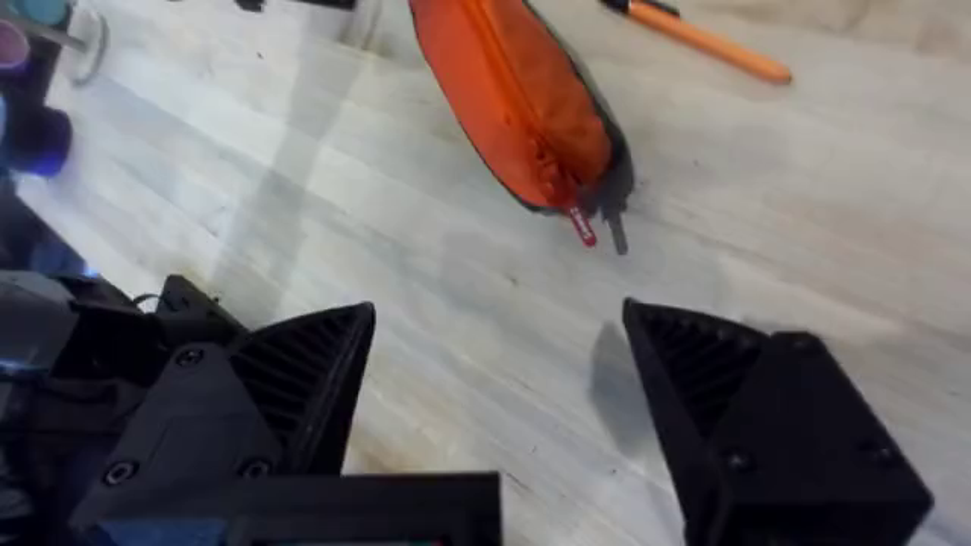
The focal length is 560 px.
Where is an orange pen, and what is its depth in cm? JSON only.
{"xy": [675, 29], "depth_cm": 35.5}
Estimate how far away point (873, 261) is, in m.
0.29
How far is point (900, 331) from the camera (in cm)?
28.5
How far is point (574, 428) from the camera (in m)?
0.37
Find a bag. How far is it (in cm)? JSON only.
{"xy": [521, 99], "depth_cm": 30.6}
